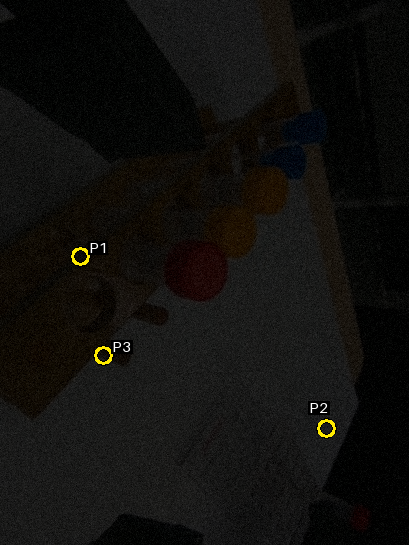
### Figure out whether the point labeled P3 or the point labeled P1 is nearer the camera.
point labeled P1

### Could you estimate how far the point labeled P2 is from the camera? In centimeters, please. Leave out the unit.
56.8

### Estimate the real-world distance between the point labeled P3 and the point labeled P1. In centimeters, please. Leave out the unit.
5.7

